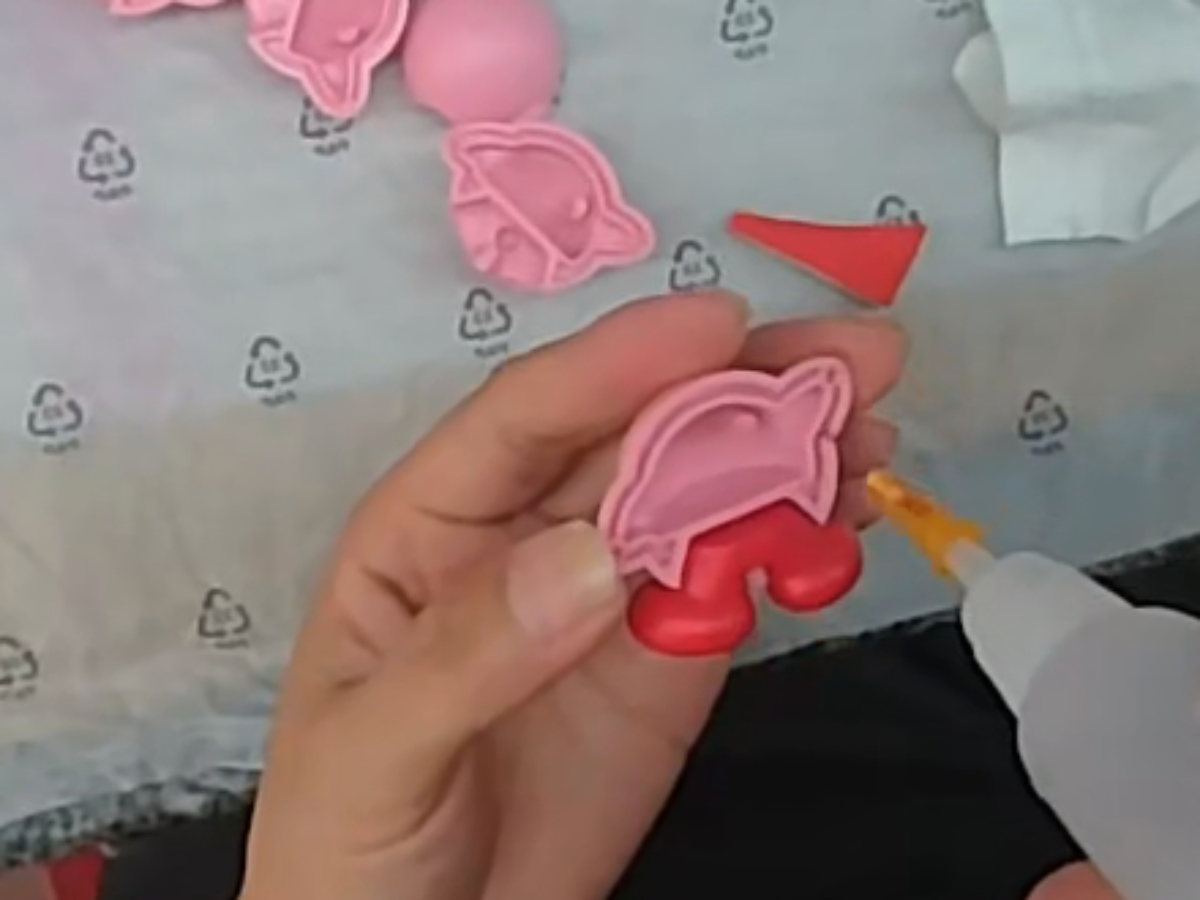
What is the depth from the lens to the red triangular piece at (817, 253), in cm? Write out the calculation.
Opposite edges: (726, 230), (925, 241)
Actual size parallel to the image plane ≈ 3.6 cm
Size in pixels = √((925 − 726)² + (241 − 230)²) = 199 px
Focal length ≈ 1650 px
Distance from the camera = focal length × actual size / size in pixels = 1650 × 3.6 / 199 = 29.8 cm
